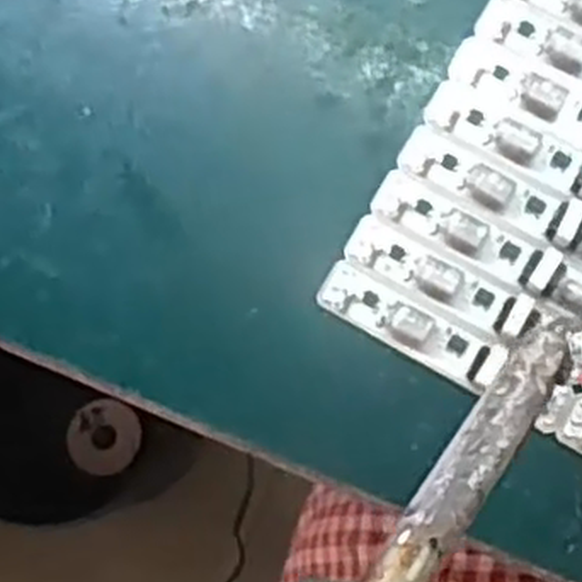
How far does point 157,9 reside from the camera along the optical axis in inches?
12.22

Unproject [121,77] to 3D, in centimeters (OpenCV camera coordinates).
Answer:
(-4.8, -6.1, 31.0)

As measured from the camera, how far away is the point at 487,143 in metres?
0.291

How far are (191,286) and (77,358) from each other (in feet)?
0.122

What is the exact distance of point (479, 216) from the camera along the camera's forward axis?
28.9 centimetres

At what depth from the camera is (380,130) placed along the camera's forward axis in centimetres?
29.7

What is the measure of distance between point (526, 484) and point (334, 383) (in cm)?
6.0

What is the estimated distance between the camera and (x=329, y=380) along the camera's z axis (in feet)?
0.963

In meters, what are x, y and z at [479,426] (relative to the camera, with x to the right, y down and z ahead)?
(0.040, 0.029, 0.222)

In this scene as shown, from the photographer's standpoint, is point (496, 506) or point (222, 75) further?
point (222, 75)

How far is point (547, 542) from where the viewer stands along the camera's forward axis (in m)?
0.276

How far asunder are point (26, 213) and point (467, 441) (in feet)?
0.499

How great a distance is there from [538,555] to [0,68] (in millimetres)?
206

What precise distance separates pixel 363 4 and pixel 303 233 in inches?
2.71

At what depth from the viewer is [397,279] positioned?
0.290m

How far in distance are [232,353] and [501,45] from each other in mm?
116

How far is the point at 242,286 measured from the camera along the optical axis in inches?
11.81

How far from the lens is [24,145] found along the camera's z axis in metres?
0.312

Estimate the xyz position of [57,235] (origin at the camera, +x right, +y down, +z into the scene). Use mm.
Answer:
(-65, -16, 305)
